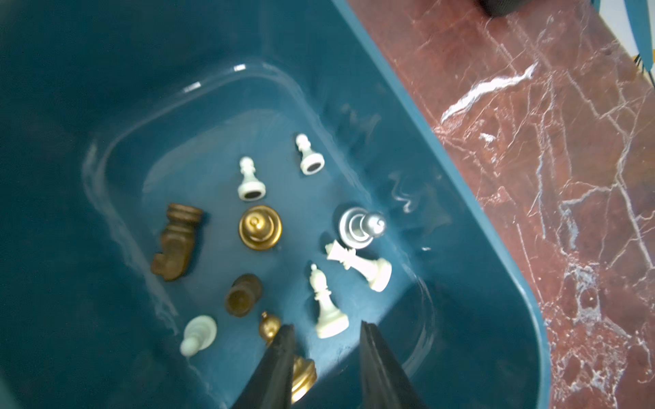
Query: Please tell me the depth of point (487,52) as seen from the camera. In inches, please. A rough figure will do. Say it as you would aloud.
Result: eight inches
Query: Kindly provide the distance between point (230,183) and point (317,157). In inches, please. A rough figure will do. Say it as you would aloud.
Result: two inches
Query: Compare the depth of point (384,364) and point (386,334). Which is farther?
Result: point (386,334)
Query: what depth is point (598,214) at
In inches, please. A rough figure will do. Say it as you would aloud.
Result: eight inches
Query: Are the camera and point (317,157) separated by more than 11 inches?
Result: nope
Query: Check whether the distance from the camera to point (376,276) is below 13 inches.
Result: yep
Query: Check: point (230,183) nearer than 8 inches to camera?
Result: yep
